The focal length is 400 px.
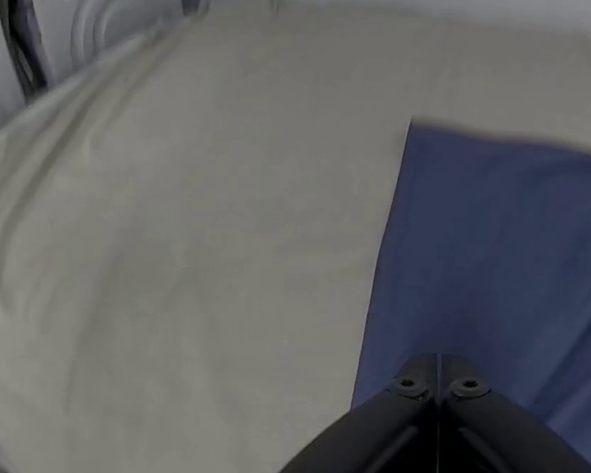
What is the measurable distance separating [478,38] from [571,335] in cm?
68.4

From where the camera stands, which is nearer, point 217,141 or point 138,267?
point 138,267

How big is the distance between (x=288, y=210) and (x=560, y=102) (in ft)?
1.420

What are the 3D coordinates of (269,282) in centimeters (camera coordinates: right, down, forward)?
(-2.3, 3.9, 35.3)

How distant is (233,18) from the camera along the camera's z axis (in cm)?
93.8

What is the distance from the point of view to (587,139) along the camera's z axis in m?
0.407

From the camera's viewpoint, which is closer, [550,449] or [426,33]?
[550,449]

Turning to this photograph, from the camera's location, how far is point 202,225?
16.35 inches

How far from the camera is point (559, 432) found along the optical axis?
0.693 ft

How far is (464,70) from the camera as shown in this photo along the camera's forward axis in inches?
23.12

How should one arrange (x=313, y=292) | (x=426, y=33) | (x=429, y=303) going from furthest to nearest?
(x=426, y=33)
(x=313, y=292)
(x=429, y=303)

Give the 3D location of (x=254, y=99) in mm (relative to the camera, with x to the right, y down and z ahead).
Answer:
(-69, -199, 590)

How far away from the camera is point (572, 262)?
296 mm

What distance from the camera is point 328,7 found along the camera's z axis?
935 mm

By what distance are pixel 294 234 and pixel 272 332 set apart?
103mm

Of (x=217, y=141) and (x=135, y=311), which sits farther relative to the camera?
(x=217, y=141)

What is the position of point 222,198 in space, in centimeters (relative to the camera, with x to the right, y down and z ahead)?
(-7.9, -3.8, 43.8)

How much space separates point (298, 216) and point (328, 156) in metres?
0.098

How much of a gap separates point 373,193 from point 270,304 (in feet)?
0.511

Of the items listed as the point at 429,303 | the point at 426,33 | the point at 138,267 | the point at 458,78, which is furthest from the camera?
the point at 426,33

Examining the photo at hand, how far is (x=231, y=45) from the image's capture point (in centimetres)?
78.7

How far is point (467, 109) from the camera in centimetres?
49.2

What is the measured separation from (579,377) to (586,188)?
0.227 meters
